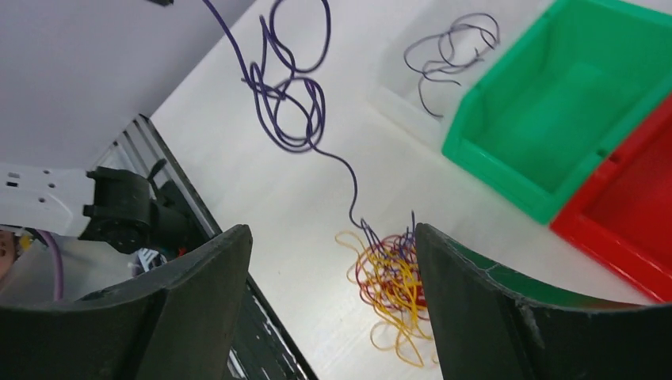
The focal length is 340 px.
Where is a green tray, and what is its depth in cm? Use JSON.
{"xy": [577, 83], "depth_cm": 35.0}
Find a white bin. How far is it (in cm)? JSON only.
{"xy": [393, 104], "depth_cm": 39.2}
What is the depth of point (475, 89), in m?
0.312
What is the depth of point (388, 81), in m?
0.410
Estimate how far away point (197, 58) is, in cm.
68.4
